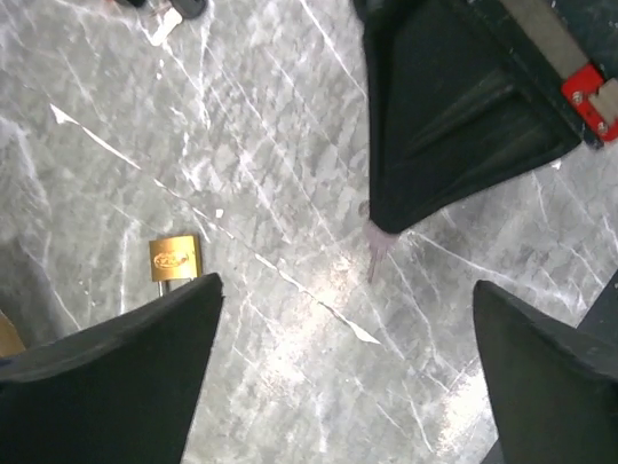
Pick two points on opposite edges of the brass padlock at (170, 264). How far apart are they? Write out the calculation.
Real size: about 3.7 cm
Edge pixels: (151, 267), (200, 262)
Apparent size = sqrt((200 - 151)^2 + (267 - 262)^2) = 49 px
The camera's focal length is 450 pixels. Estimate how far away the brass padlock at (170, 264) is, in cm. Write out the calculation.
Distance = focal length * real size / apparent size = 450 * 3.7 / 49 = 34.0 cm
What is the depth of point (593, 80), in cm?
9.8
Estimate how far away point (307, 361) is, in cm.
32.3
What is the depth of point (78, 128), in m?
0.36
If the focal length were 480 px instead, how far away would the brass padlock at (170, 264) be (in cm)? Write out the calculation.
Distance = focal length * real size / apparent size = 480 * 3.7 / 49 = 36.2 cm
